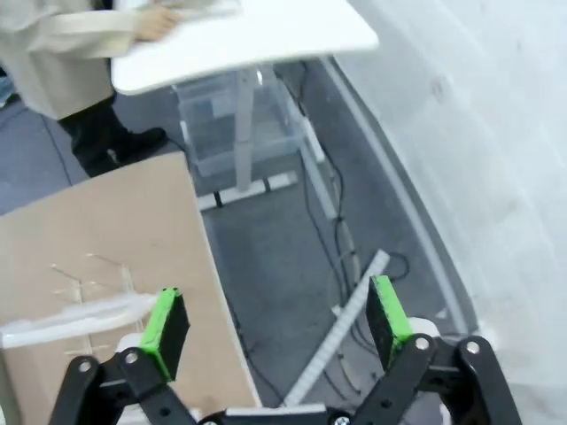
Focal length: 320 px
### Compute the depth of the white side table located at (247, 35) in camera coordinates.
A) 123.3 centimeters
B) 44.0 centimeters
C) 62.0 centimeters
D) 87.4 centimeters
C

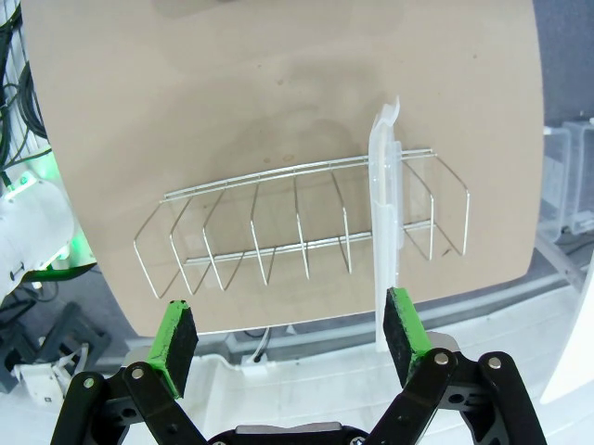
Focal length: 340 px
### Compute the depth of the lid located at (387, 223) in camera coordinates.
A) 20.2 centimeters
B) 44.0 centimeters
A

